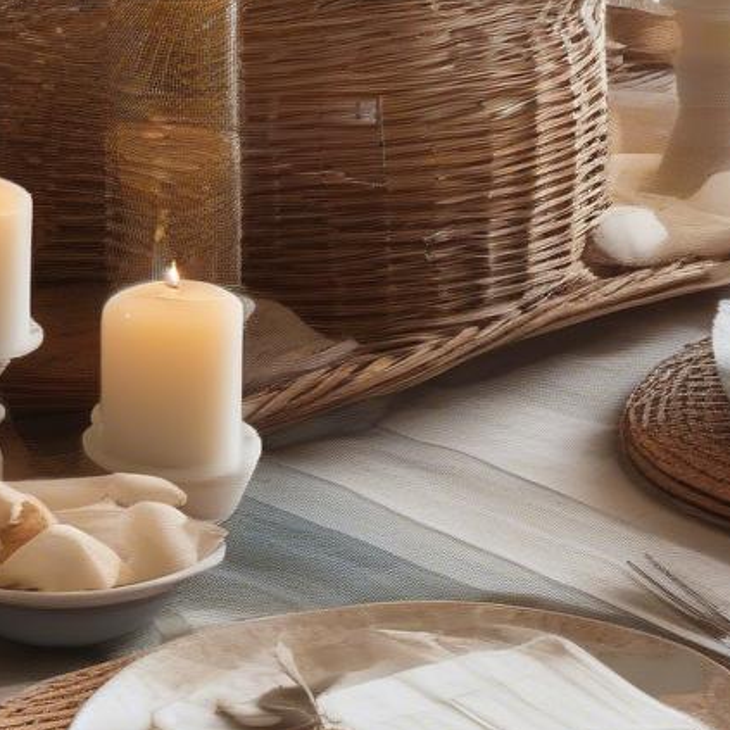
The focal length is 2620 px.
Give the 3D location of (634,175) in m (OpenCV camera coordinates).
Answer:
(0.14, -0.10, 1.38)

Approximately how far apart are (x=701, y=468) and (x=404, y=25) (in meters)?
0.25

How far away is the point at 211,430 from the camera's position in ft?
3.27

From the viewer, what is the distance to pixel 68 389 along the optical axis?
1.12m

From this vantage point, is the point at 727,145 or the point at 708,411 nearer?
the point at 708,411

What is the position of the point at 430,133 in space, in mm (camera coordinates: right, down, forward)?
(29, -101, 1152)

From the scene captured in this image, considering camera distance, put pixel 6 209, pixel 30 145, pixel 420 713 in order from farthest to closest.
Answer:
1. pixel 30 145
2. pixel 6 209
3. pixel 420 713

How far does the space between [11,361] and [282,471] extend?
4.8 inches

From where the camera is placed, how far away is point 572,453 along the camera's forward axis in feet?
3.73

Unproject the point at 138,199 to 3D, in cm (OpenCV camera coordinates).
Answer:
(-9, -7, 109)

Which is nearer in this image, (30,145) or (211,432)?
(211,432)

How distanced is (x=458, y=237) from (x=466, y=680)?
1.33ft

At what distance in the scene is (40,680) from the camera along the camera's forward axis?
2.98 ft

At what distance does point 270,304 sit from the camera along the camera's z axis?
45.1 inches

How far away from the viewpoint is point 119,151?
1.09 m

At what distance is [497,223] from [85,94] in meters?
0.20

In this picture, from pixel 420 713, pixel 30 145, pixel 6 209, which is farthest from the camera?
pixel 30 145

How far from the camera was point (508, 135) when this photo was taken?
3.87ft

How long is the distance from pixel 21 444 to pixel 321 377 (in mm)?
131

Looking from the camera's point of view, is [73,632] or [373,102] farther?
[373,102]

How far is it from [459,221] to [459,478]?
13cm

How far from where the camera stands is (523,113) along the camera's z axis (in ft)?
3.88

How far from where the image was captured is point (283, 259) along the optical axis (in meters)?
1.16
